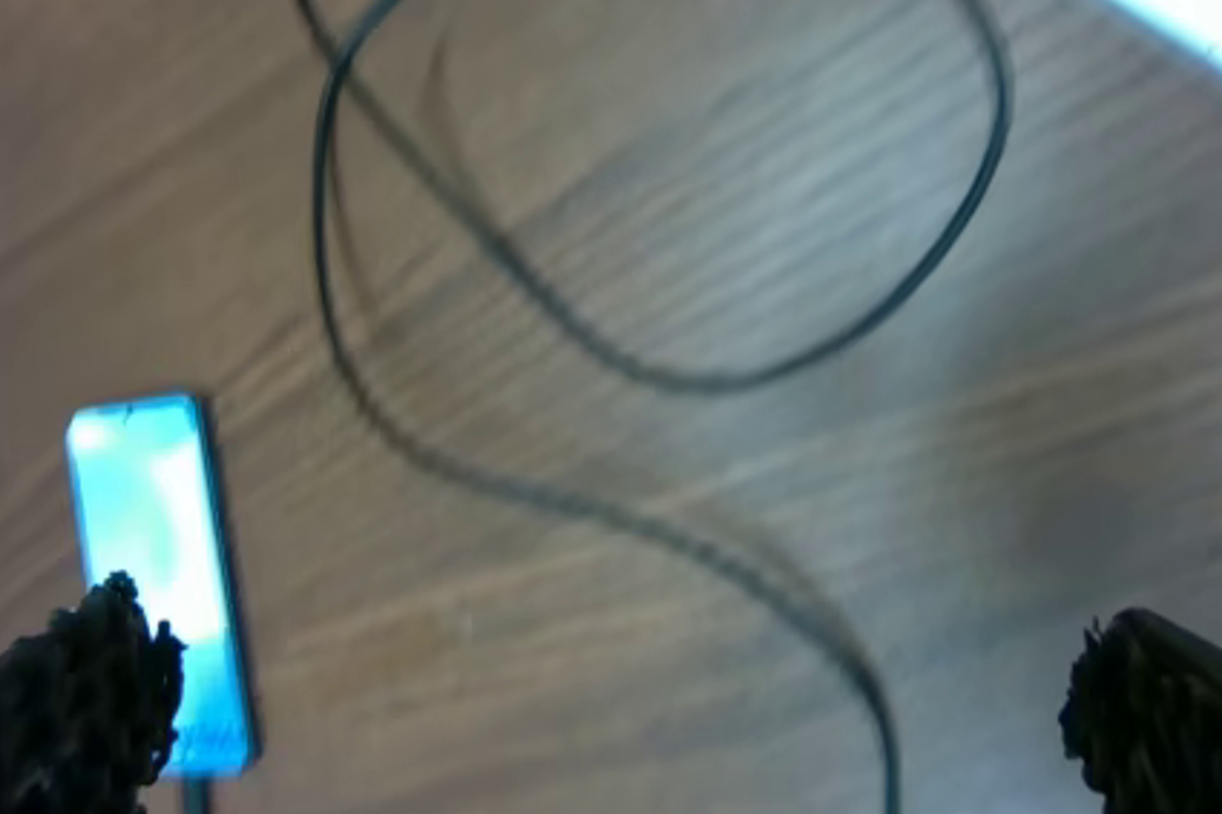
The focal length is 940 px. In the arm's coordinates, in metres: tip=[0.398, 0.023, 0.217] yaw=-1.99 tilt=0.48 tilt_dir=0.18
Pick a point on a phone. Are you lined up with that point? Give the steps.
Phone: pixel (142, 458)
Spot straight below the gripper: (843, 397)
Gap right in the image ≈ -0.290 m
Gap up in the image ≈ -0.038 m
Image right, in the arm's axes = (cos(yaw), sin(yaw)) = (cos(-1.99), sin(-1.99)) = (-0.407, -0.913)
Image up, in the arm's axes = (-sin(yaw), cos(yaw)) = (0.913, -0.407)
Move = gap right × image right + gap up × image up = -0.290 × (-0.407, -0.913) + (-0.038) × (0.913, -0.407) = (0.083, 0.280) m
Goal = tip + move = (0.398, 0.023) + (0.083, 0.280) = (0.481, 0.303) m
Length of the move = √(0.083² + 0.280²) = 0.292 m
Lined up (within 0.02 m)? 0.292 ≥ 0.02, so no
